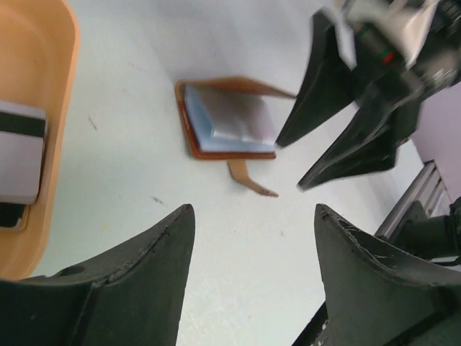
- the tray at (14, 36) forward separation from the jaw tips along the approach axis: 11.0 centimetres
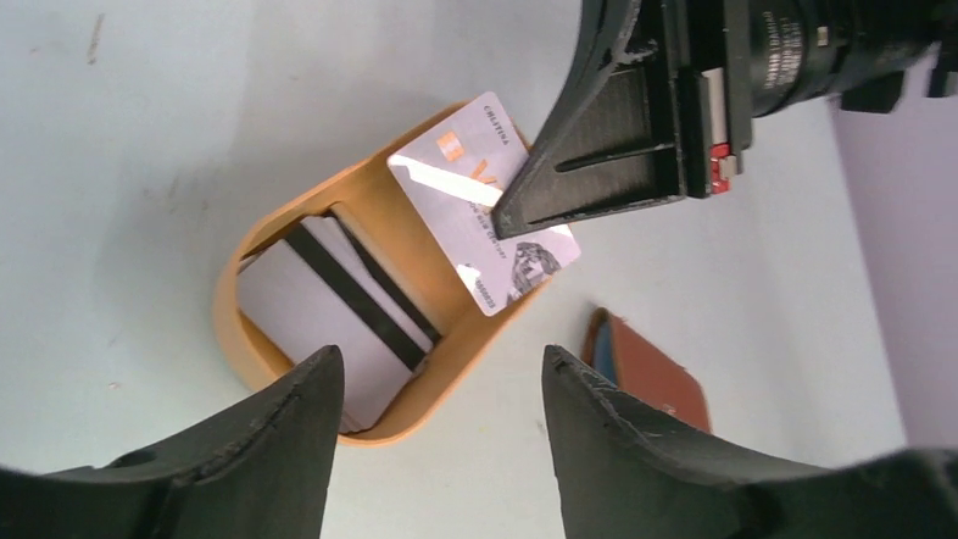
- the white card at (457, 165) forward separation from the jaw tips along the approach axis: 10.2 centimetres
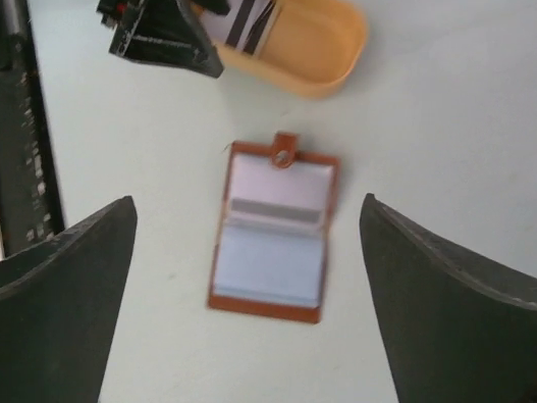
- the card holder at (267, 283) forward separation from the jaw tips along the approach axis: 8.2 centimetres
